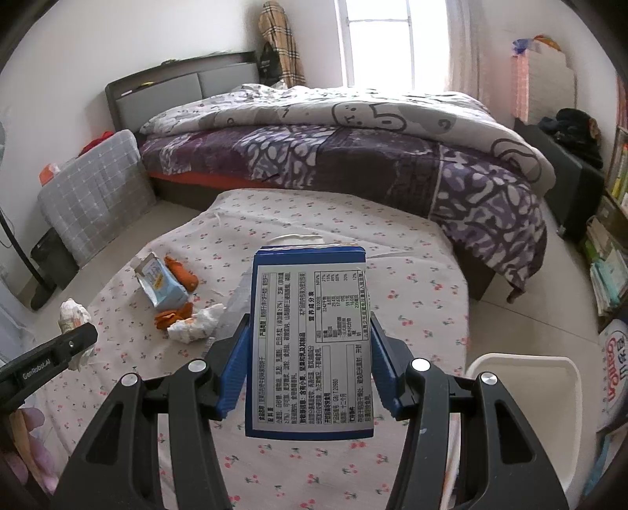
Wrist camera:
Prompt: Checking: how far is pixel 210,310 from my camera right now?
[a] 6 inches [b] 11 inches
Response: b

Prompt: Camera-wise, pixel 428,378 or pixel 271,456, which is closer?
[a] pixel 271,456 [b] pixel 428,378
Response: b

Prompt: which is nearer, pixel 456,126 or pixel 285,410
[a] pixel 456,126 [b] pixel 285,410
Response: b

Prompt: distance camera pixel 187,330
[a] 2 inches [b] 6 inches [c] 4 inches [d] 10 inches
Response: d

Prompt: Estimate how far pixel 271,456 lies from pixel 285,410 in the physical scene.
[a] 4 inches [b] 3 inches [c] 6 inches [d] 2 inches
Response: c

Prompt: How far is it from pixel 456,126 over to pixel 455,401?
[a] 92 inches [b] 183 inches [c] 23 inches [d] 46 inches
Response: c

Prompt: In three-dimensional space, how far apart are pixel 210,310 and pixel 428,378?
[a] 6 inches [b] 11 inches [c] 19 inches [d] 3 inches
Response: b

